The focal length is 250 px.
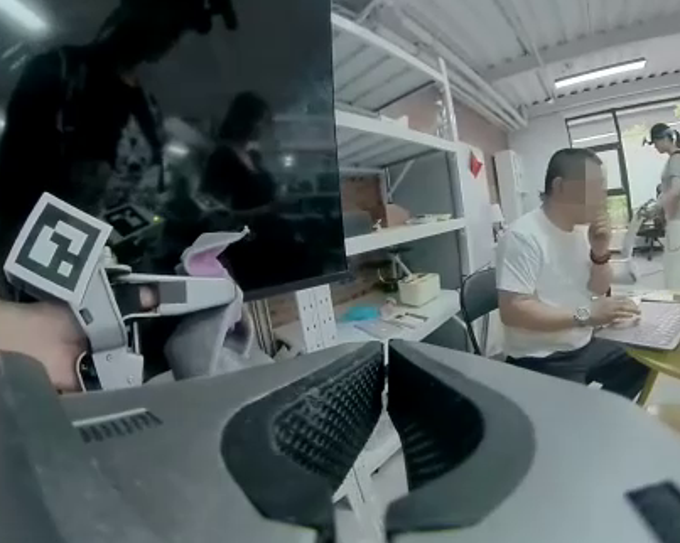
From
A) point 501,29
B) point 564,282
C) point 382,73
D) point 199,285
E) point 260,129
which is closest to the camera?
point 199,285

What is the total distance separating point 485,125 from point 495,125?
0.528 metres

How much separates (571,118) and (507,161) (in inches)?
77.48

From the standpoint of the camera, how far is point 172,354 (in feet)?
0.695

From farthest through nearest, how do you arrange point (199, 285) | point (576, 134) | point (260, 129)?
point (576, 134) → point (260, 129) → point (199, 285)

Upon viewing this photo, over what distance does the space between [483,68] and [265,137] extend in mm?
3716

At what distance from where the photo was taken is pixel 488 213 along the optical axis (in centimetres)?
167.8

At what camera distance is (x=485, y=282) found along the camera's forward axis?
1064mm

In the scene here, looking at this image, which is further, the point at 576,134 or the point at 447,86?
the point at 576,134

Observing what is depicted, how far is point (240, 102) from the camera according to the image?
10.60 inches

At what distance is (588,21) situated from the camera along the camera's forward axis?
1.015 meters

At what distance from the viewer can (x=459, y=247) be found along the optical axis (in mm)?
1458

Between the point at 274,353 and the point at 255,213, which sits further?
the point at 274,353

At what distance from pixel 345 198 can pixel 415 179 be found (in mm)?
493

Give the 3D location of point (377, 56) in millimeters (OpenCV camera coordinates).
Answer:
(143, -1018, 936)

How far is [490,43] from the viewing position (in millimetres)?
1780

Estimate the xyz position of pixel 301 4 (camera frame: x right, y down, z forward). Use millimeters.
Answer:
(-80, -393, 259)

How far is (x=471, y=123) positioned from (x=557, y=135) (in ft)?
6.962

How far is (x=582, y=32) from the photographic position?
120.5cm

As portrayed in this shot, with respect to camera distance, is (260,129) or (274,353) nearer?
(260,129)

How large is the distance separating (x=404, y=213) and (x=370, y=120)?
54.6 centimetres

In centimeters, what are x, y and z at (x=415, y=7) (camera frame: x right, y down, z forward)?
(57.6, -228.3, 141.6)

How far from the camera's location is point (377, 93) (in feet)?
4.369
